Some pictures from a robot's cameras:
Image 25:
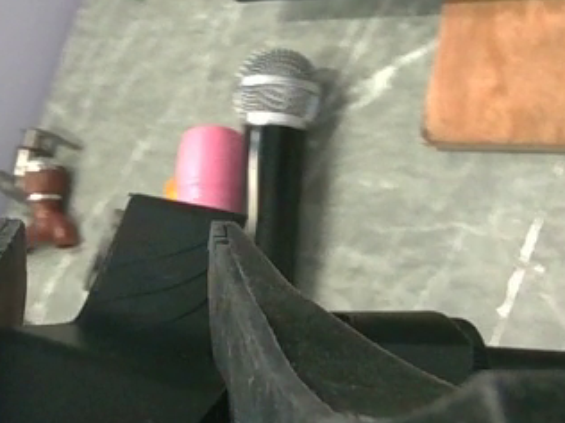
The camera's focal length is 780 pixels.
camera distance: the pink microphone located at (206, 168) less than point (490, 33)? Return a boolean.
False
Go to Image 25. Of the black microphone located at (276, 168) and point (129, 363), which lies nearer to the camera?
point (129, 363)
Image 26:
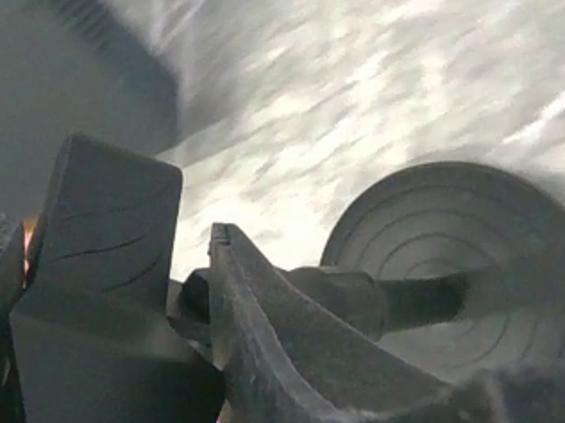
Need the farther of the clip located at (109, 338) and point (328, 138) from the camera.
point (328, 138)
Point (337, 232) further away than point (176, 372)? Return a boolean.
True
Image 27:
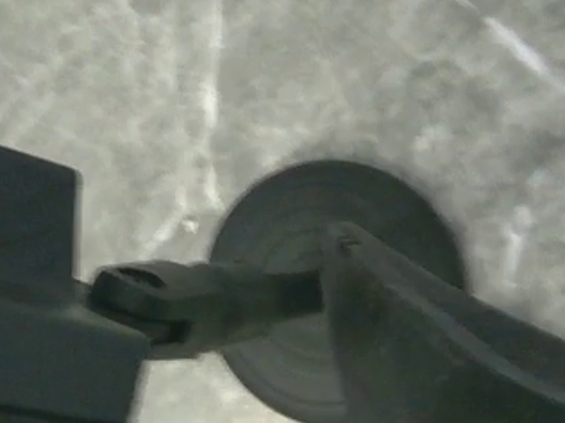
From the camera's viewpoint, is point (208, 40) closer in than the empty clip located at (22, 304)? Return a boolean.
False
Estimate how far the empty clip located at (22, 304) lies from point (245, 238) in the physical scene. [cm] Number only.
21.6
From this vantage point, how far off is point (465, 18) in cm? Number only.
33.3
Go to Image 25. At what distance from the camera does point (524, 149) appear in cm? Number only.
37.1
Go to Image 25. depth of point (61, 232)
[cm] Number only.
61.6
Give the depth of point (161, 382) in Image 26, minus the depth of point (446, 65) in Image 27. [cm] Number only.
-22.0
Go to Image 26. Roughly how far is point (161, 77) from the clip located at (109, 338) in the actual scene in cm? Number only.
24.9
